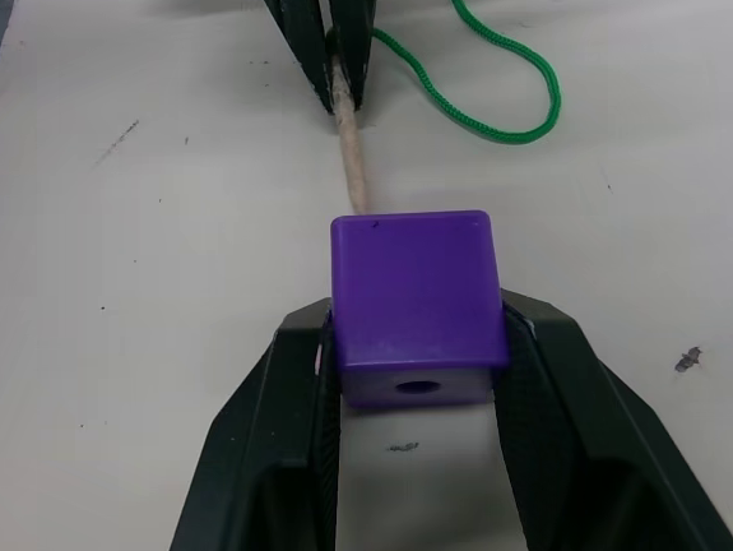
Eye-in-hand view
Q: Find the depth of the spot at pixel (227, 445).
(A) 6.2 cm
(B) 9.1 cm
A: (A) 6.2 cm
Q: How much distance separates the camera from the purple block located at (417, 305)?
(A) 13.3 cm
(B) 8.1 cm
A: (B) 8.1 cm
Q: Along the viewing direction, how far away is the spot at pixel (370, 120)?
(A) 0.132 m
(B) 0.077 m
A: (A) 0.132 m
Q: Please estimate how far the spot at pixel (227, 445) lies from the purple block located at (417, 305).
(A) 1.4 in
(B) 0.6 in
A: (A) 1.4 in
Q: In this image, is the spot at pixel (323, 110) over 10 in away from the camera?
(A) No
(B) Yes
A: (A) No
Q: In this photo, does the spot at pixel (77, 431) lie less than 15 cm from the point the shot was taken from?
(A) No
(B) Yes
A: (B) Yes
